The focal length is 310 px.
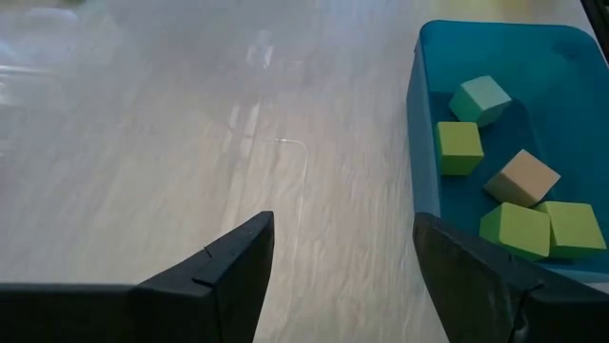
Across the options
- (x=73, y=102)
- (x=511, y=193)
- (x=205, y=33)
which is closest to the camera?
(x=511, y=193)

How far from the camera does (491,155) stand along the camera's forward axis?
10.18 inches

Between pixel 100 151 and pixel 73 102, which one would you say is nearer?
pixel 100 151

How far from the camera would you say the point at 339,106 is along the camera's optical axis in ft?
0.95

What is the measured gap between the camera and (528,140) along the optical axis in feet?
0.87

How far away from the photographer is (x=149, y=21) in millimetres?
350

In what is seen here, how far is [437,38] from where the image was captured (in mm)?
246

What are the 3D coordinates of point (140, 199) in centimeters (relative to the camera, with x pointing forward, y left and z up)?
(24.6, 13.4, -2.0)

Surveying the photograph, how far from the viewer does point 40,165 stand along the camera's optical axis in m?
0.26

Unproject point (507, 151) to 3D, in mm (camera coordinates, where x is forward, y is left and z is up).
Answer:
(260, -171, 19)

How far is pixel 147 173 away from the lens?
25.7 cm

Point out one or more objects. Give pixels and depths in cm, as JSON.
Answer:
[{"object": "teal tray", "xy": [424, 171], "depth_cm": 20.4}]

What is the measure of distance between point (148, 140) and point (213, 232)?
110 millimetres

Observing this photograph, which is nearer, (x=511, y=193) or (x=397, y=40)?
(x=511, y=193)

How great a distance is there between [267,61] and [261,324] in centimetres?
24.4

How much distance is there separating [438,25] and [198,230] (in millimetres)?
243

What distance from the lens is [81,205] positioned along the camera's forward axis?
0.803ft

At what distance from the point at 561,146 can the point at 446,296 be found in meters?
0.23
